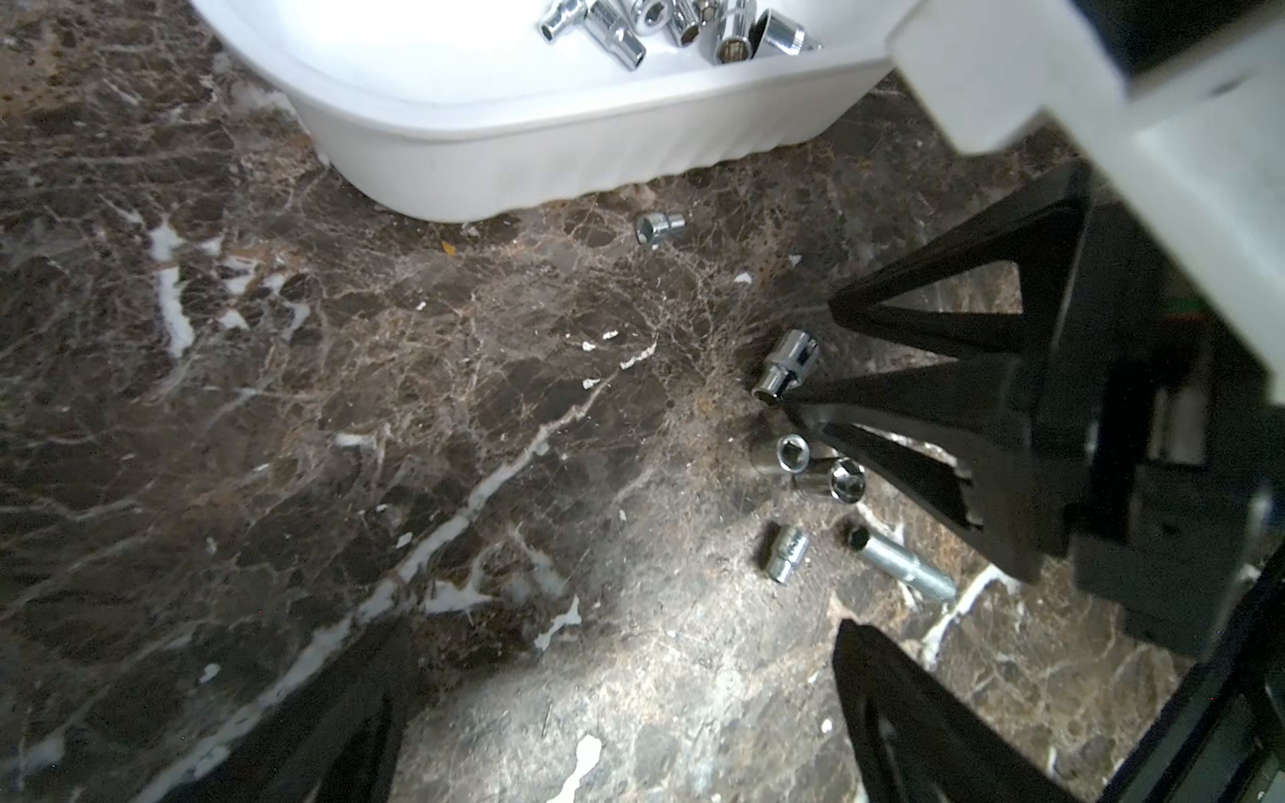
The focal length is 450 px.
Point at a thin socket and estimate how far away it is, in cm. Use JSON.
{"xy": [881, 553], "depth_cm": 17.2}
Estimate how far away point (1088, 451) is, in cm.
8.2
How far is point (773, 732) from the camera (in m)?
0.158
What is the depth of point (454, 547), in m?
0.141
